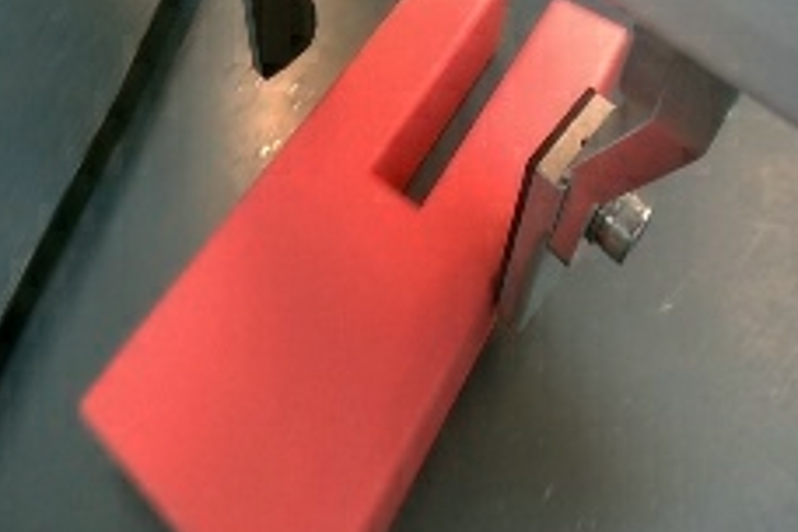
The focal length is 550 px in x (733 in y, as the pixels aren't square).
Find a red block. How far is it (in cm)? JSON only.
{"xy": [278, 407], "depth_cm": 11.5}
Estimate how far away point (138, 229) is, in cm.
16.7
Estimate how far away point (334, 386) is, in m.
0.116
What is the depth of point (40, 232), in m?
0.155
